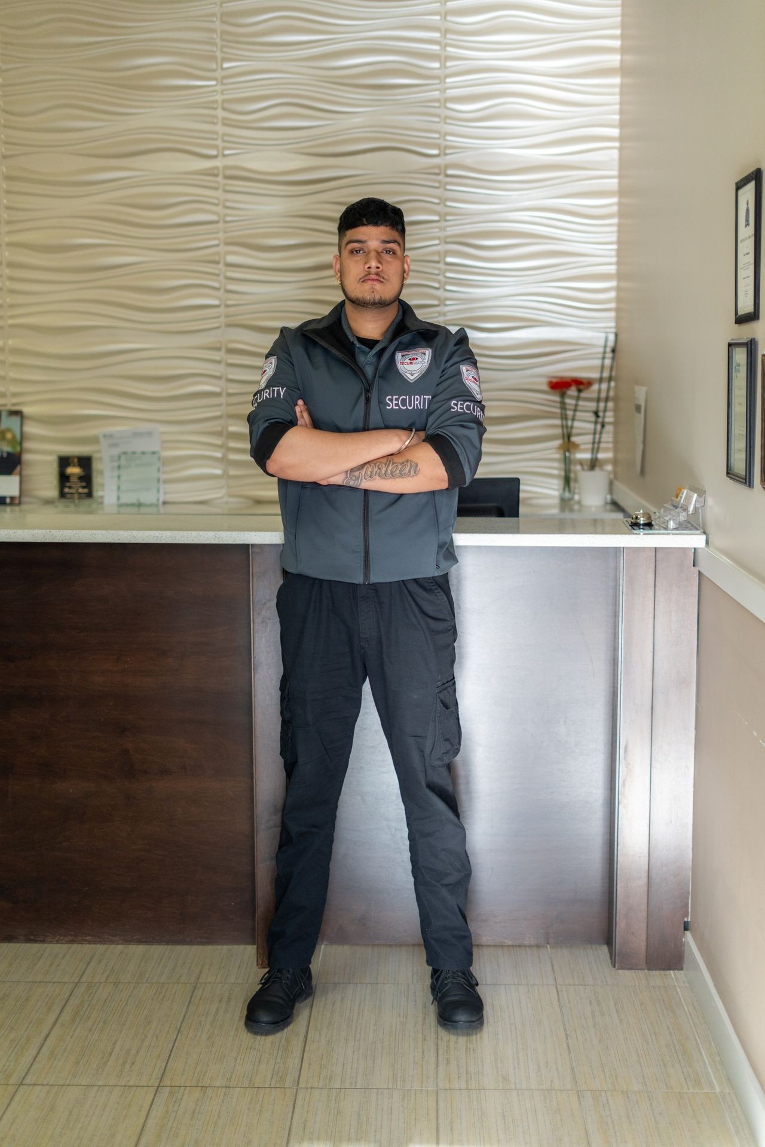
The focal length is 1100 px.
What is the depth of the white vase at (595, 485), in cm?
393.0
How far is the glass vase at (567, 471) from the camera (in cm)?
410.5
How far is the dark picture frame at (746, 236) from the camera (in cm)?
214.6
